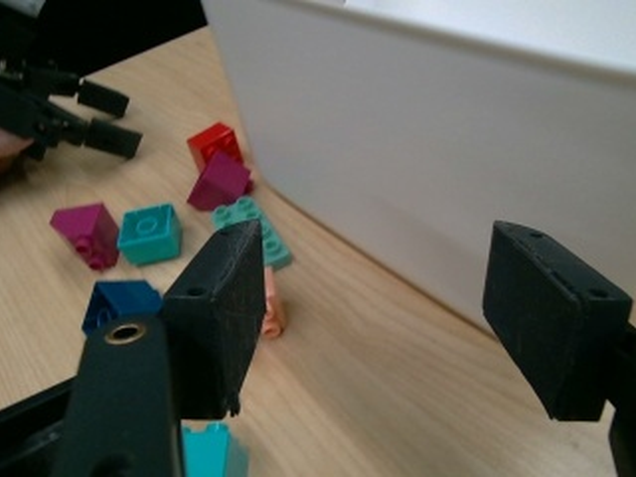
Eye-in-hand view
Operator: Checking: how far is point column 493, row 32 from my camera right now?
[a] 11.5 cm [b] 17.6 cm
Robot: [a]
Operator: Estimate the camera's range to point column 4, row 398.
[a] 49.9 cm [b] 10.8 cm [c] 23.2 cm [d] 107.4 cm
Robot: [c]
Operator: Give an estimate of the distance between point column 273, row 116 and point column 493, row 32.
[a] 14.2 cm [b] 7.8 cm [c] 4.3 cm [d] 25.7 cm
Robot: [a]
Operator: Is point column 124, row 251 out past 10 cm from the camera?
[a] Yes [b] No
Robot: [a]
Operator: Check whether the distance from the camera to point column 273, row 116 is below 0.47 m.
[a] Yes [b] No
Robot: [a]
